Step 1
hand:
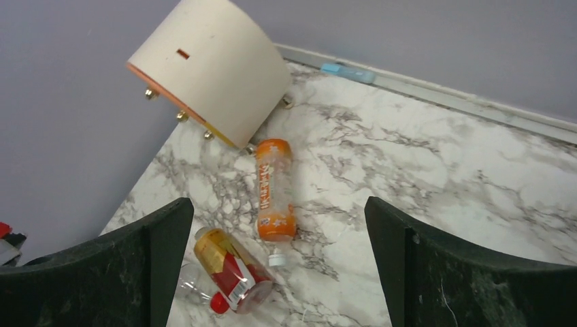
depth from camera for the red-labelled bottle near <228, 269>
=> 46.0 cm
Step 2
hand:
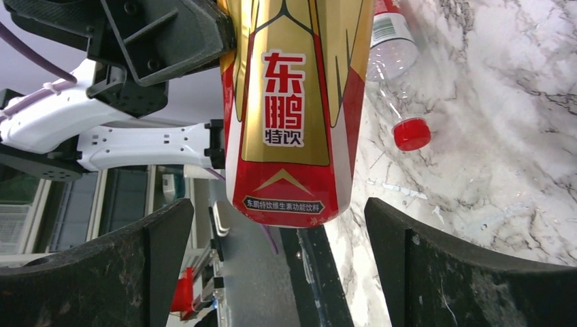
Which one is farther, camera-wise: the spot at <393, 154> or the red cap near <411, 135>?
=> the spot at <393, 154>
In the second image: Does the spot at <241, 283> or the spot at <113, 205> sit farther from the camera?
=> the spot at <113, 205>
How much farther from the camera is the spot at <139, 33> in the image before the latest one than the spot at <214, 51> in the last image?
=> 52.6 cm
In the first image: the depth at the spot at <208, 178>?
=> 64.3 cm
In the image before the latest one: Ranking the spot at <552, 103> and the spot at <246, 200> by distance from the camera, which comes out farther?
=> the spot at <246, 200>
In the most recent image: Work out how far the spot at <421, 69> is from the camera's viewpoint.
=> 31.5 cm
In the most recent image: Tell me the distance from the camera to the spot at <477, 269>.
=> 6.0 cm
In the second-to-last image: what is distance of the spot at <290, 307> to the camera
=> 46.5 cm
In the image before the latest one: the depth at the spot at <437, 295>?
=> 7.7 cm
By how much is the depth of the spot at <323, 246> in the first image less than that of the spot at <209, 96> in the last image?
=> 29.5 cm
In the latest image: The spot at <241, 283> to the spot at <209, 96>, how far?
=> 48.0 cm
